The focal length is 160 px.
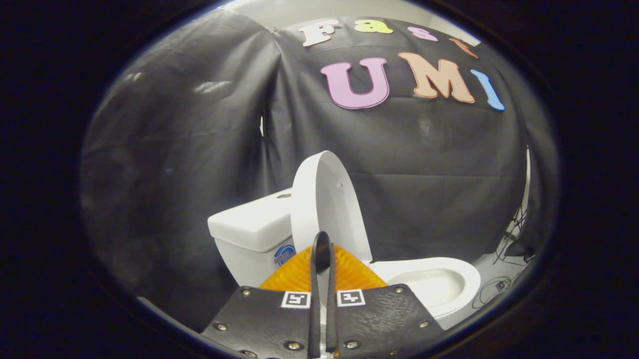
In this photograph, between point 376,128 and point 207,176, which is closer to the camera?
point 207,176

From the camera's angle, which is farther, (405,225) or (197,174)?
(405,225)

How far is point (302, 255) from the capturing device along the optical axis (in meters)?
0.121

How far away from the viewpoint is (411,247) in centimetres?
62.6

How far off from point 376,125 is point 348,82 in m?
0.284

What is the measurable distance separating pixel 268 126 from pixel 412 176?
65.9cm

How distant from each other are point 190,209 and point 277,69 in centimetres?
86.1

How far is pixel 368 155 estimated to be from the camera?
0.633 metres

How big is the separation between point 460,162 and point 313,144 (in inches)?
25.64

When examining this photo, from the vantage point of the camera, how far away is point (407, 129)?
22.20 inches

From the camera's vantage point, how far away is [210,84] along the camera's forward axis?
15.92 inches

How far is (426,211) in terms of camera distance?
1.928 feet

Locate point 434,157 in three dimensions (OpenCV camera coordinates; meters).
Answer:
(0.442, -0.133, 0.547)

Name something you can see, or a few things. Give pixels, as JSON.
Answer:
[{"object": "tank", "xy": [249, 224]}]

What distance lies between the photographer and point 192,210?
1.355ft

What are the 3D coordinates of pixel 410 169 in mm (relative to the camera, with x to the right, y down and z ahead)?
(342, -74, 588)

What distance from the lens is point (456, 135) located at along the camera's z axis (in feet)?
1.616
